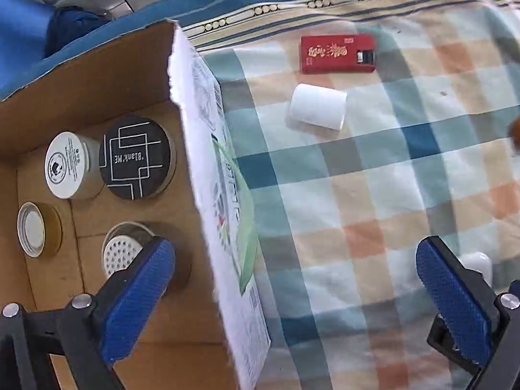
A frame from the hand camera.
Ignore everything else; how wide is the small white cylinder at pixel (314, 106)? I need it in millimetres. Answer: ~31 mm
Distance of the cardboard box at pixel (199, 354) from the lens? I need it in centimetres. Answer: ~20.5 cm
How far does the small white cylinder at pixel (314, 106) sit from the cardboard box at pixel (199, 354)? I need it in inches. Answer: ~9.4 in
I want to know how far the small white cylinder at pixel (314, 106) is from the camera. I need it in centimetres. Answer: ~23.8 cm
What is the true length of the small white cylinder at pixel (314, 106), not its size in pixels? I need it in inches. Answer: ~1.8 in
